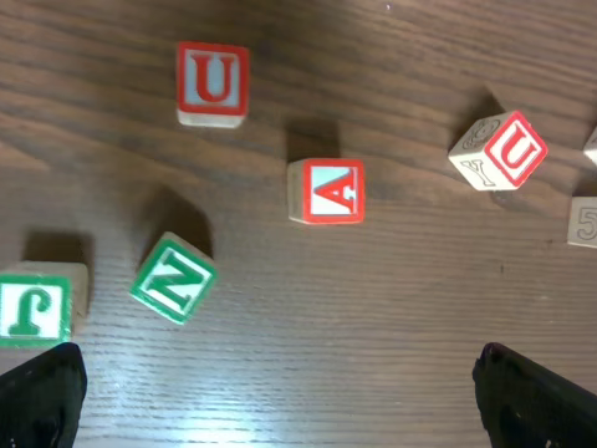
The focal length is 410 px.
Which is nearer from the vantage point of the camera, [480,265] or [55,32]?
[55,32]

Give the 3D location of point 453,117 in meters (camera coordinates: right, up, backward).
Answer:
(0.089, 0.061, -0.238)

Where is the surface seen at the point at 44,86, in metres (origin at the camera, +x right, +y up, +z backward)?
(-0.118, 0.064, -0.181)

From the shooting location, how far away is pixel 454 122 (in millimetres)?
238

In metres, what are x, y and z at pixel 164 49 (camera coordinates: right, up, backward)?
(-0.066, 0.086, -0.194)

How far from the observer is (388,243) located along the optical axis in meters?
0.233

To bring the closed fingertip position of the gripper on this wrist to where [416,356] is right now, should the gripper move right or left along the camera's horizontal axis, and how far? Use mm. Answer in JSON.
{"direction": "right", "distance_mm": 75}

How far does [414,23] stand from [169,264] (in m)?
0.185

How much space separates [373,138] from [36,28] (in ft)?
0.571

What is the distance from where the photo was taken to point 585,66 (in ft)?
0.854

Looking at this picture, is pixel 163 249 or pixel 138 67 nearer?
pixel 163 249

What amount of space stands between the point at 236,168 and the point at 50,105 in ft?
0.302

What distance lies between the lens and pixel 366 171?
0.741ft

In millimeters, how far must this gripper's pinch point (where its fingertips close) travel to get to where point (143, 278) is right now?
96

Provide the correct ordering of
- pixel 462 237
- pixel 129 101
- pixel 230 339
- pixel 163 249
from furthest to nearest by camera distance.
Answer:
pixel 462 237 > pixel 230 339 > pixel 129 101 > pixel 163 249

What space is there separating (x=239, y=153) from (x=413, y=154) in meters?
0.099

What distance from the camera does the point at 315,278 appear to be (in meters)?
0.222

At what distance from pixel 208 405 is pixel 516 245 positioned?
0.205 m

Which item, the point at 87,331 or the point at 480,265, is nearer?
the point at 87,331

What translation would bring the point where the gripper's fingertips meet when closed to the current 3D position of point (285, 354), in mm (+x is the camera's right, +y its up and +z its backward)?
(-1, -37, -126)

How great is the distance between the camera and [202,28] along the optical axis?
19.8 centimetres

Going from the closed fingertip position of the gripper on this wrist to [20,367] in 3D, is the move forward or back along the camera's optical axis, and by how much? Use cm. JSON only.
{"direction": "back", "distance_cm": 1.9}

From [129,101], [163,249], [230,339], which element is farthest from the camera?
[230,339]

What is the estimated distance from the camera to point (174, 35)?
19.4cm

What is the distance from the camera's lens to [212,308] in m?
0.208

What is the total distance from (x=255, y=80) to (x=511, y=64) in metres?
0.155

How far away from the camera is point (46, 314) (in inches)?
6.28
